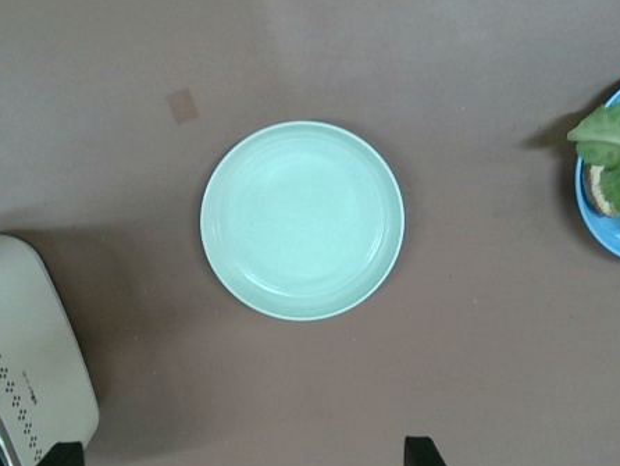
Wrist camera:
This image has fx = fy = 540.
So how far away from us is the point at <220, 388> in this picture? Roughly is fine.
Around 23 in.
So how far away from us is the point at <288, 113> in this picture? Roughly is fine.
Around 21 in.
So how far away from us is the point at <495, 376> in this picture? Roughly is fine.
Around 24 in.
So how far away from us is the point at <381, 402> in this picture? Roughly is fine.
Around 24 in.
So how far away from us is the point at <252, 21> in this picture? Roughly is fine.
Around 20 in.
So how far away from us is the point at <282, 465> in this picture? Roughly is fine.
Around 24 in.
